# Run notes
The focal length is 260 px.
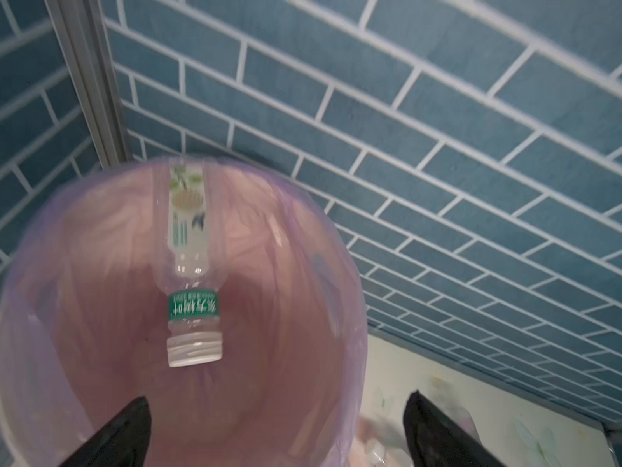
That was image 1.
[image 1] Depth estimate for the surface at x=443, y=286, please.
approx. 46.1 cm
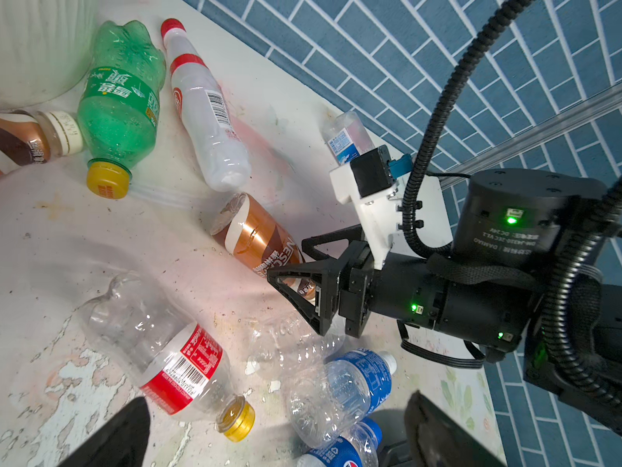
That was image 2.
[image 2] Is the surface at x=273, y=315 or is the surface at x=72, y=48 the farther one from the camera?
the surface at x=273, y=315
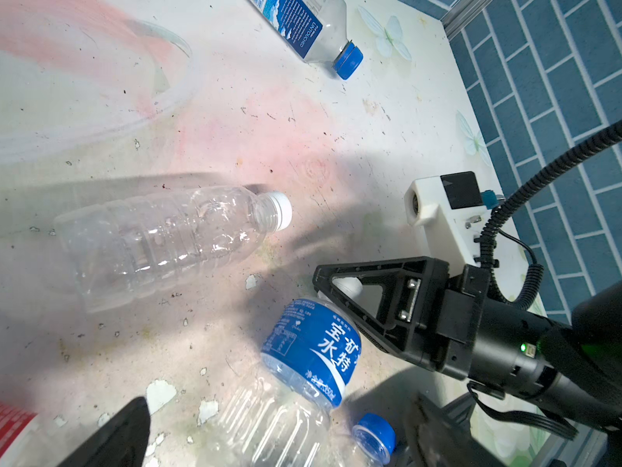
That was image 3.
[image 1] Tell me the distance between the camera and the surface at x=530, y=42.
approx. 23.2 cm
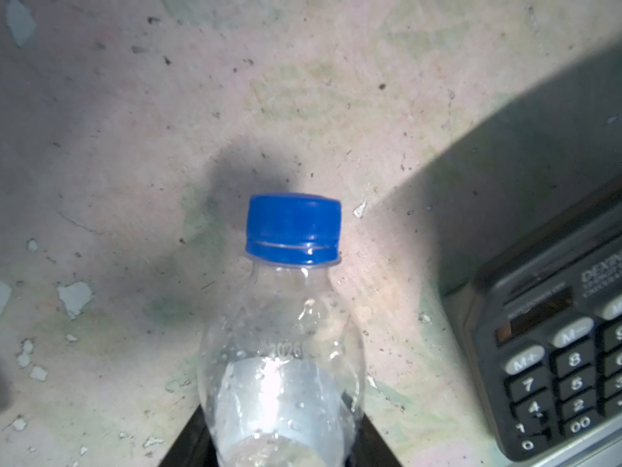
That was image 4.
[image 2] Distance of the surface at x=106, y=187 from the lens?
approx. 19.9 cm
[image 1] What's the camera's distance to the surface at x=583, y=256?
approx. 36.6 cm
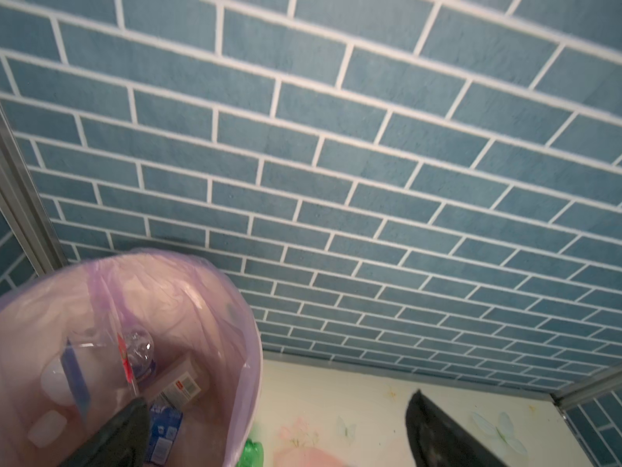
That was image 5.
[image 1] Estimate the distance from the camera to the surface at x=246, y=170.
approx. 26.3 cm
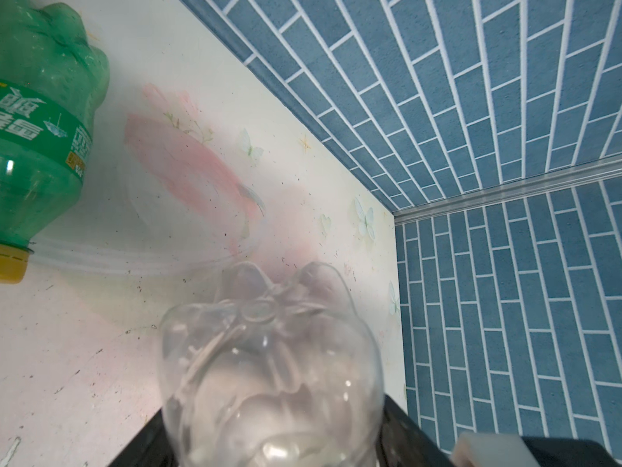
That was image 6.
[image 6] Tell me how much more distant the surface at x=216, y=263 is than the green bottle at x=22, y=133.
approx. 15.6 cm
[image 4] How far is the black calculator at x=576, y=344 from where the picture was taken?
approx. 12.5 cm
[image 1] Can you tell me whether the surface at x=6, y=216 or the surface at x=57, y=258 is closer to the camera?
the surface at x=57, y=258
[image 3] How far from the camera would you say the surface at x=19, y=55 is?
approx. 16.6 cm
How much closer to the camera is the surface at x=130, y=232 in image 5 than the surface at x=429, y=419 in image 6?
32.9 cm
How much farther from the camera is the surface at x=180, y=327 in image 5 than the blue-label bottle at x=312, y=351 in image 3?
22.0 cm
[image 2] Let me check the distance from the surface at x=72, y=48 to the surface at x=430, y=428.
approx. 33.7 cm
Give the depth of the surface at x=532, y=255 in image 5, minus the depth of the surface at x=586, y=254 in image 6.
-19.9 cm
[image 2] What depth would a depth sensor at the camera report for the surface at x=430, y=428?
approx. 7.8 cm
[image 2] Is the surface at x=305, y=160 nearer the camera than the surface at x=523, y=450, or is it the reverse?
the surface at x=305, y=160
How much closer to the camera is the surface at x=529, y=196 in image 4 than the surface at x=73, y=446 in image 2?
2.6 cm
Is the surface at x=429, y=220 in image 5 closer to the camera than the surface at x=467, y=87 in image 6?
yes
